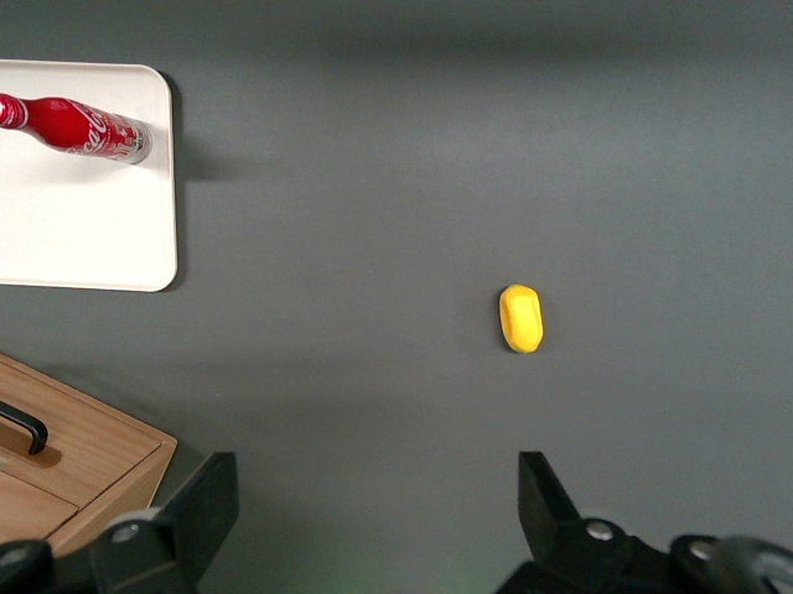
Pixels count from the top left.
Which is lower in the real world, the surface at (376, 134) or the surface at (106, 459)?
surface at (376, 134)
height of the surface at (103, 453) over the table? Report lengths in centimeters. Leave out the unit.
8.5
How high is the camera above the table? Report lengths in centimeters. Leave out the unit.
58.8
